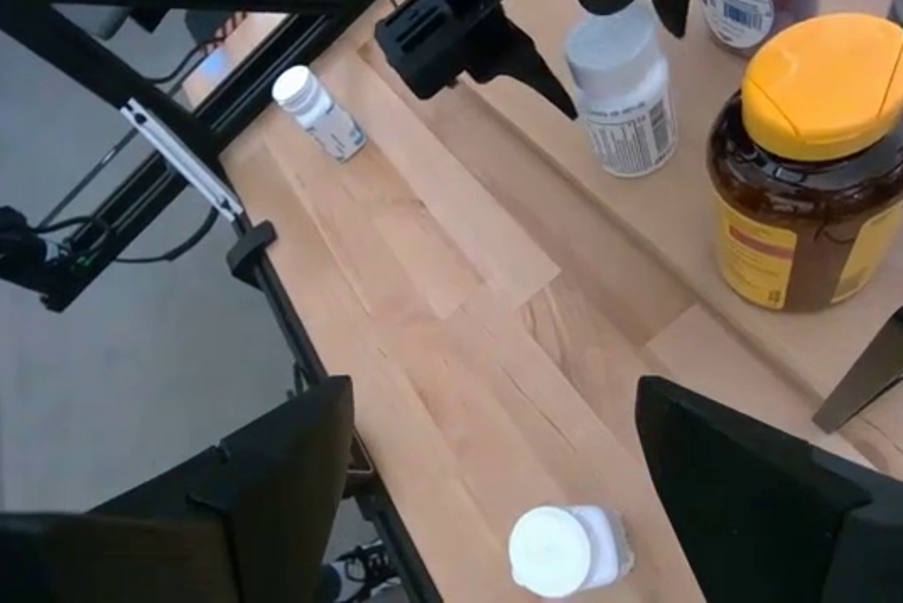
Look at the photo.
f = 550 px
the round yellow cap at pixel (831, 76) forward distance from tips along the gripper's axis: 90 mm
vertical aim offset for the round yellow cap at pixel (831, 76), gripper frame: up: 63 mm
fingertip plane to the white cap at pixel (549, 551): 98 mm
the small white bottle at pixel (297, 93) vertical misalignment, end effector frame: up: 60 mm
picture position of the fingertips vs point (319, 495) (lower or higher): higher
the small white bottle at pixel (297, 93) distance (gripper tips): 428 mm
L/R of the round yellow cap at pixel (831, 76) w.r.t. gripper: right
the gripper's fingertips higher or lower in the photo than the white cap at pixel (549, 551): higher
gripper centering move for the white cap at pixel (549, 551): right: 34 mm, then down: 137 mm
